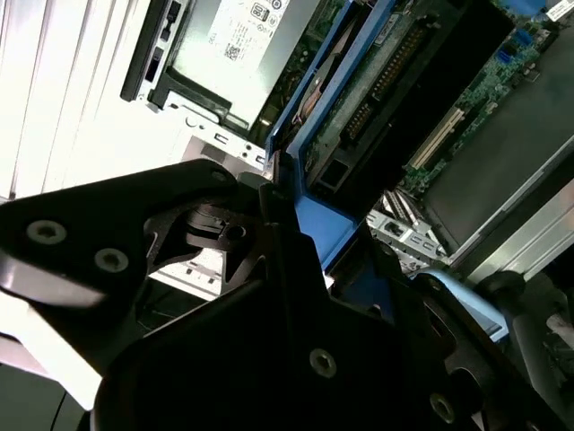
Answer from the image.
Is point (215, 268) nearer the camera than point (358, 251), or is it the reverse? point (358, 251)
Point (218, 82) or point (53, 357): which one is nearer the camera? point (53, 357)
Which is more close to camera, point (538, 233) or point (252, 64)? point (252, 64)
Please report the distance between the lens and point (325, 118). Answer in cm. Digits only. 15.4
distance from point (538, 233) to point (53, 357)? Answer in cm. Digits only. 63.9
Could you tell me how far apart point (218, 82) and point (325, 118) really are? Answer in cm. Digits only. 15.6
